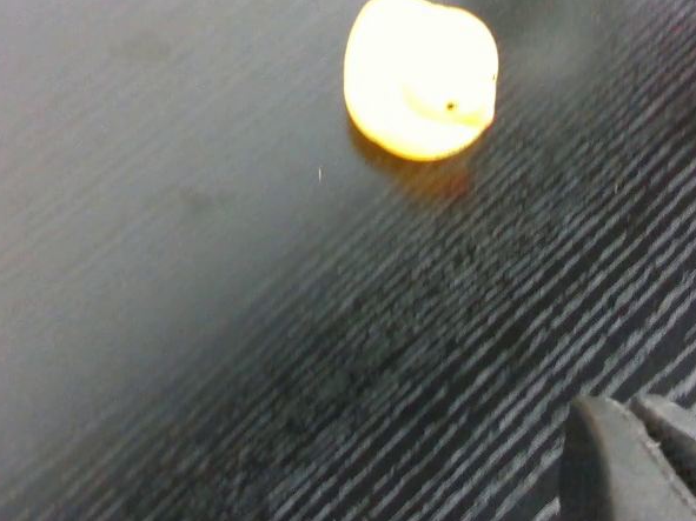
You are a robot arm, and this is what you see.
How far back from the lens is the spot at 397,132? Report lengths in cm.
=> Somewhere near 22 cm.
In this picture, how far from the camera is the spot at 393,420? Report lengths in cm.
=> About 10 cm.
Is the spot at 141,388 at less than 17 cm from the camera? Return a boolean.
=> False
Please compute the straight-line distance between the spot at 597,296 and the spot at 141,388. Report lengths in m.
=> Approximately 0.14 m.
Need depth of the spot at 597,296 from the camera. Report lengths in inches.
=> About 9 in from the camera.
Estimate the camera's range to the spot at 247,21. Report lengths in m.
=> Looks like 0.25 m.
